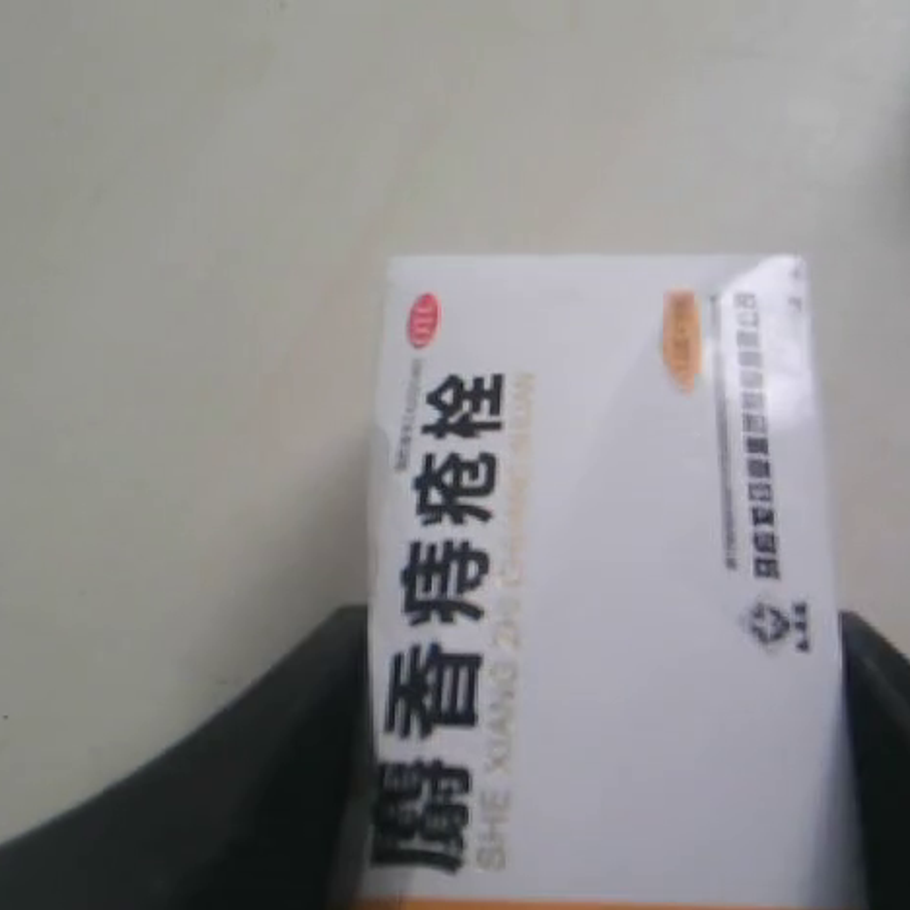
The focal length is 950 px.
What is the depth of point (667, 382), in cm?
10.8
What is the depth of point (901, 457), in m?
0.149
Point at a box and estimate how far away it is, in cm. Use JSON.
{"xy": [601, 621], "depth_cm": 9.8}
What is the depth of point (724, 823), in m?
0.072
